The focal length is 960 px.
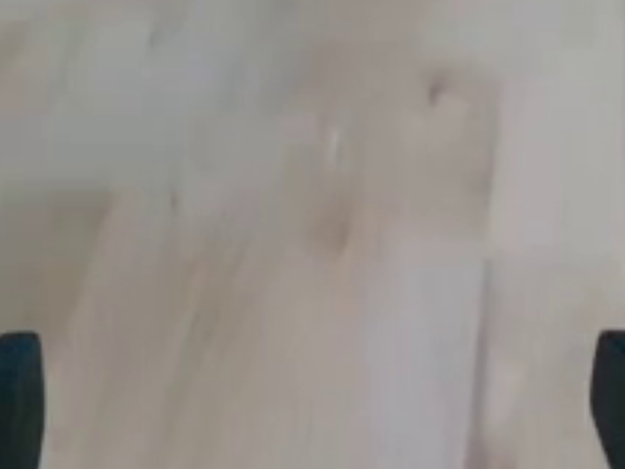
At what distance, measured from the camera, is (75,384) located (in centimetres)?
31.3

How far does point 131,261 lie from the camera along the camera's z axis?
0.346 m

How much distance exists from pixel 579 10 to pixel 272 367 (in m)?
0.208

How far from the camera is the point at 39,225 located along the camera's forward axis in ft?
1.191

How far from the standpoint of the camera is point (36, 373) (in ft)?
0.341

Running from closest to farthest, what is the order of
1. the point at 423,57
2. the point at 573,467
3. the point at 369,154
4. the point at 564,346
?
the point at 573,467 → the point at 564,346 → the point at 369,154 → the point at 423,57

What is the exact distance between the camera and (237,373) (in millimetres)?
308

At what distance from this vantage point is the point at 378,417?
0.292m

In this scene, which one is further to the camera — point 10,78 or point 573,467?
point 10,78

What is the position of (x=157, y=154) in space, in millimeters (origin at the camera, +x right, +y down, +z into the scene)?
(-63, -32, 381)

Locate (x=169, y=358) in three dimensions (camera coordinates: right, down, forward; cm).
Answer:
(-4.8, 4.1, 31.6)

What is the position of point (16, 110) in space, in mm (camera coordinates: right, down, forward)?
(-131, -55, 412)

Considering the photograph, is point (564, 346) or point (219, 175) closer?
point (564, 346)

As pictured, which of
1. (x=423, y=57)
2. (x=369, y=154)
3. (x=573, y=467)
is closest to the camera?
(x=573, y=467)

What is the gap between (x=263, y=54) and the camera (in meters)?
0.414

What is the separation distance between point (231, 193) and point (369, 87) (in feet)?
0.249

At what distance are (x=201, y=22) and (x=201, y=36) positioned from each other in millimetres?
11

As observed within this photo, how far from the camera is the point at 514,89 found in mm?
380

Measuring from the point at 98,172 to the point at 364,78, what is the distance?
11.5 centimetres

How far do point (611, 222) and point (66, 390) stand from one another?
19.1 cm

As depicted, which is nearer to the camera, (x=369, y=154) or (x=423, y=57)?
(x=369, y=154)

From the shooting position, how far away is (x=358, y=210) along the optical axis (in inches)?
13.67

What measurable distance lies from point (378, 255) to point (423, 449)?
7.6cm
